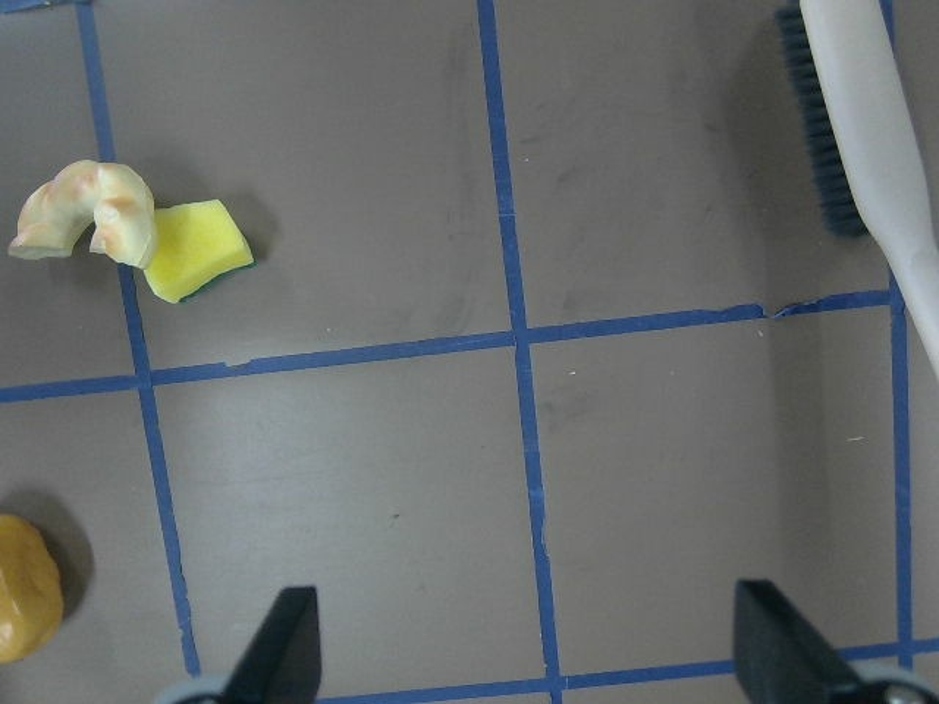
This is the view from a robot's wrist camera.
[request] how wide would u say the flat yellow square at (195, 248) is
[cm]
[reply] Approximately 5.8 centimeters
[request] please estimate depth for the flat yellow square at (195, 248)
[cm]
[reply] Approximately 40.5 centimeters
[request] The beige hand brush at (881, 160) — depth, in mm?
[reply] Approximately 363 millimeters
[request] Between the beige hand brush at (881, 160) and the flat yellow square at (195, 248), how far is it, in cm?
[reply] Approximately 38.9 centimeters
